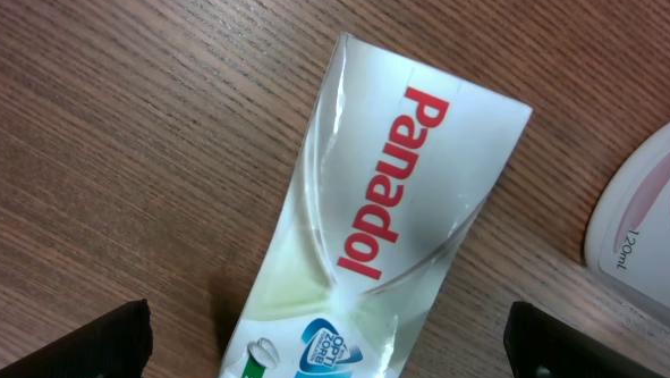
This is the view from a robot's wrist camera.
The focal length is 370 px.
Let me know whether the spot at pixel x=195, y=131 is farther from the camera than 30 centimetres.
No.
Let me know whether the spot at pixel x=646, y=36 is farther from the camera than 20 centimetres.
No.
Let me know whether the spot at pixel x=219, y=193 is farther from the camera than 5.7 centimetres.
Yes.
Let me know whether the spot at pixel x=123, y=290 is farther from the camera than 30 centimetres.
No.
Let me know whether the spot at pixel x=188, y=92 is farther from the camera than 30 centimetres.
No.
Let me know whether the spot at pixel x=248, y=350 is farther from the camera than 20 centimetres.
No.
